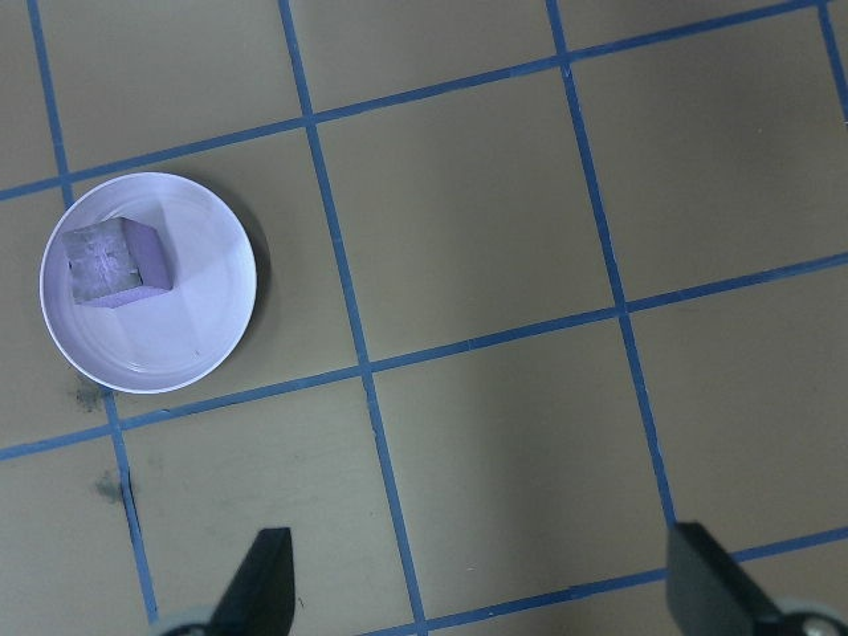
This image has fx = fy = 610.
- required jaw opening for the purple block (centimeters): 8
